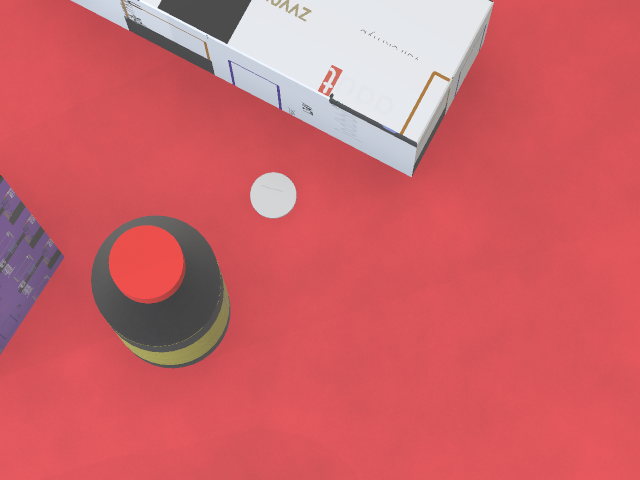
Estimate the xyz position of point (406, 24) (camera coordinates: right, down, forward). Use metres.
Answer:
(0.038, -0.095, 0.975)

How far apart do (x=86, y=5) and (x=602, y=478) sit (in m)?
0.328

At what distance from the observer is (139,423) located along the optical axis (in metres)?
1.024

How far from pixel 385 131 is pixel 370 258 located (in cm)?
8.4

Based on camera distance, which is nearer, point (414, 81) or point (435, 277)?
point (414, 81)

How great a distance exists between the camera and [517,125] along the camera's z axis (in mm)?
1046

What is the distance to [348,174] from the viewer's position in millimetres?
1043

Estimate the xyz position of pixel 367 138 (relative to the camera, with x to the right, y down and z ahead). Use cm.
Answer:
(2.2, -4.6, 100.7)

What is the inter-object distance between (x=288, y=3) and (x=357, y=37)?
1.34 inches

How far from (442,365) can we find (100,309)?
181 millimetres

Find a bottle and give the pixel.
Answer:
[161,291]

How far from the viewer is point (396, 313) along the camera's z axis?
3.385 ft

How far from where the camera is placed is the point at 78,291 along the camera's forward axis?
1.035 m

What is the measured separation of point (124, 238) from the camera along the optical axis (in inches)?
35.03

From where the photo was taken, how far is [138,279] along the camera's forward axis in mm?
887

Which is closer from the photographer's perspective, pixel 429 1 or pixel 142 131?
pixel 429 1

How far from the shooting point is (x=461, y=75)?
3.331 ft
